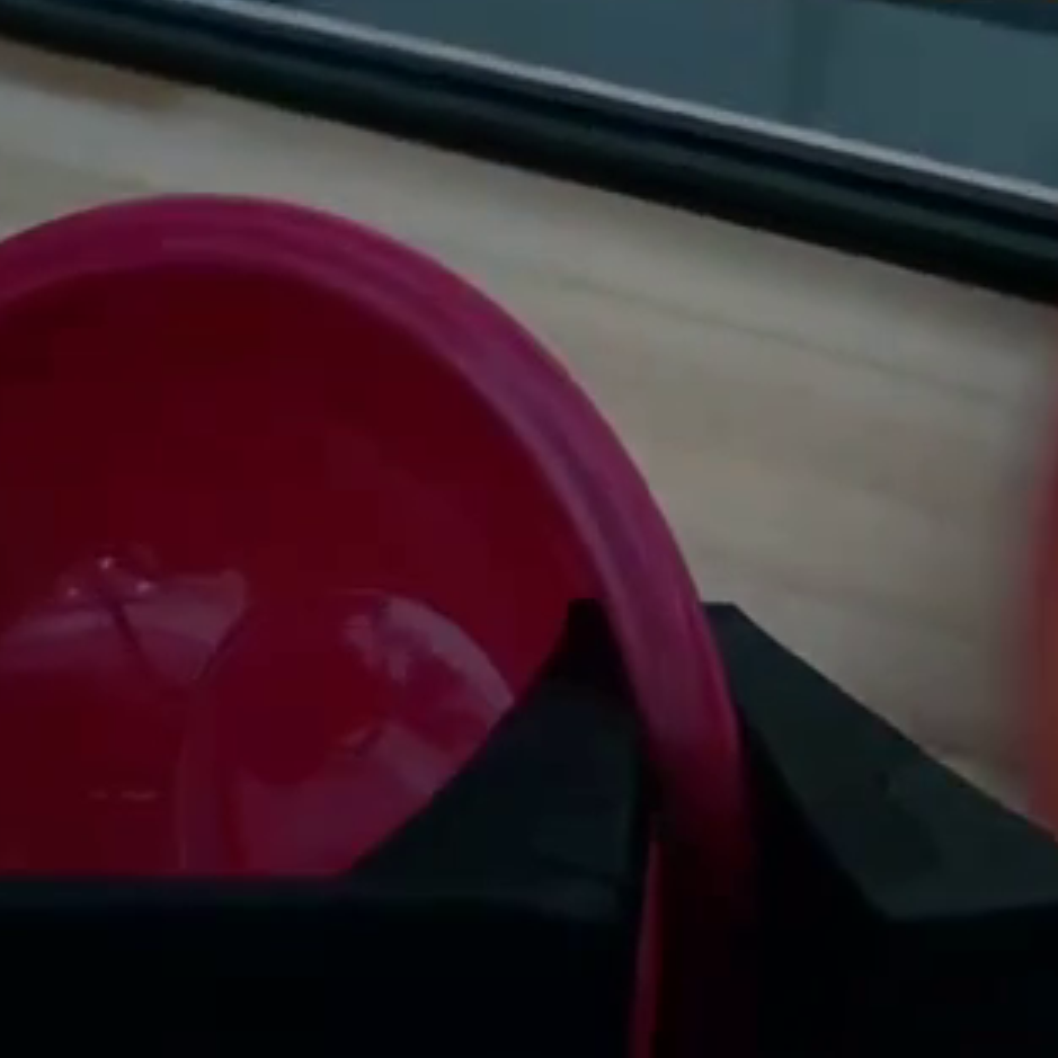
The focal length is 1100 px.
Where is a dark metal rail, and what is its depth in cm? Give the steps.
Location: (474, 79)
Edge pixels: (286, 106), (309, 14)
Size in the image = sqrt((309 - 286)^2 + (106 - 14)^2) = 95 px
Real size: about 3.1 cm
Distance from the camera = focal length * real size / size in the image = 1100 * 3.1 / 95 = 35.9 cm
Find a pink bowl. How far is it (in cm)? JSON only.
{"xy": [103, 620], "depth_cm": 13.7}
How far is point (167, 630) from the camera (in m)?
0.137
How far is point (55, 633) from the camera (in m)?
0.136
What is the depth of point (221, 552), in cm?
13.6
